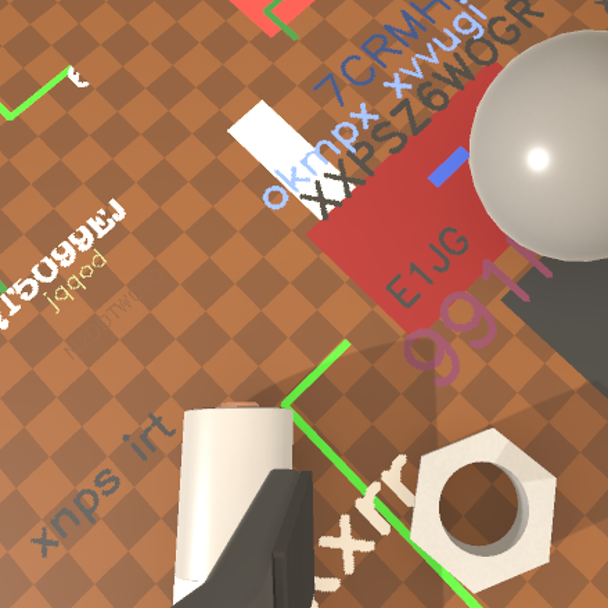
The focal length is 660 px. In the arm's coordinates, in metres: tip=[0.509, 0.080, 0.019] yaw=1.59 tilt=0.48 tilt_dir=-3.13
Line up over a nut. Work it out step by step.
Nut: at (526, 525)
Going straight down, the gripper lands at: (505, 513)
Gap right in the image: about 0.003 m
Gap up in the image: about -0.001 m
Image right, in the arm's axes = (cos(yaw), sin(yaw)) = (cos(1.59), sin(1.59)) = (-0.019, 1.000)
Image up, in the arm's axes = (-sin(yaw), cos(yaw)) = (-1.000, -0.019)
Move = gap right * image right + gap up * image up = 0.003 * (-0.019, 1.000) + (-0.001) * (-1.000, -0.019) = (0.001, 0.003) m
Target = tip + move = (0.509, 0.080) + (0.001, 0.003) = (0.510, 0.083) m
Length of the move = sqrt(0.001^2 + 0.003^2) = 0.003 m
Lined up before moving (within 0.02 m)? 0.003 < 0.02, so yes
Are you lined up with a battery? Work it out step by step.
Battery: at (223, 479)
Going straight down, the gripper lands at: (505, 513)
Gap right in the image: about -0.053 m
Gap up in the image: about 0.006 m
Image right, in the arm's axes = (cos(yaw), sin(yaw)) = (cos(1.59), sin(1.59)) = (-0.019, 1.000)
Image up, in the arm's axes = (-sin(yaw), cos(yaw)) = (-1.000, -0.019)
Move = gap right * image right + gap up * image up = -0.053 * (-0.019, 1.000) + 0.006 * (-1.000, -0.019) = (-0.005, -0.053) m
Target = tip + move = (0.509, 0.080) + (-0.005, -0.053) = (0.504, 0.027) m
Length of the move = sqrt((-0.005)^2 + (-0.053)^2) = 0.053 m
Lined up (within 0.02 m)? 0.053 >= 0.02, so no
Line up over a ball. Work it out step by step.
Ball: at (586, 146)
Going straight down, the gripper lands at: (505, 513)
Gap right in the image: about 0.009 m
Gap up in the image: about 0.062 m
Image right, in the arm's axes = (cos(yaw), sin(yaw)) = (cos(1.59), sin(1.59)) = (-0.019, 1.000)
Image up, in the arm's axes = (-sin(yaw), cos(yaw)) = (-1.000, -0.019)
Move = gap right * image right + gap up * image up = 0.009 * (-0.019, 1.000) + 0.062 * (-1.000, -0.019) = (-0.062, 0.008) m
Target = tip + move = (0.509, 0.080) + (-0.062, 0.008) = (0.447, 0.088) m
Length of the move = sqrt((-0.062)^2 + 0.008^2) = 0.063 m
Lined up before moving (within 0.02 m)? 0.063 >= 0.02, so no
